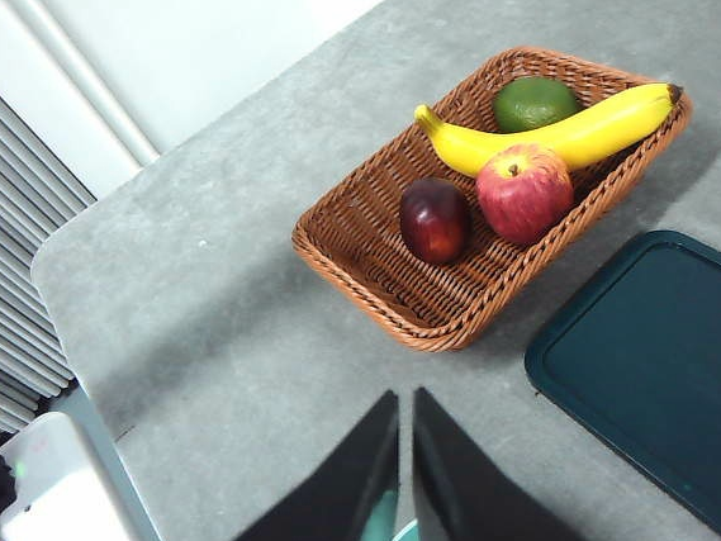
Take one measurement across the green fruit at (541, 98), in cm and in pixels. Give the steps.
True span ~ 6.5 cm
Edges: (495, 112), (570, 91)
Span in pixels = sqrt((570 - 495)**2 + (112 - 91)**2) = 78 px
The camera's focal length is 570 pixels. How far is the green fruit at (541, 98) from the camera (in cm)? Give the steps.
Depth = focal length * true span / span in pixels = 570 * 6.5 / 78 = 47.5 cm
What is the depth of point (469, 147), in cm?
45.4
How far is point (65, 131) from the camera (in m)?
1.254
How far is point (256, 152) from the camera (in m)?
0.658
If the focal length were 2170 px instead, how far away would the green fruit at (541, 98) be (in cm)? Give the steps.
Depth = focal length * true span / span in pixels = 2170 * 6.5 / 78 = 180.8 cm
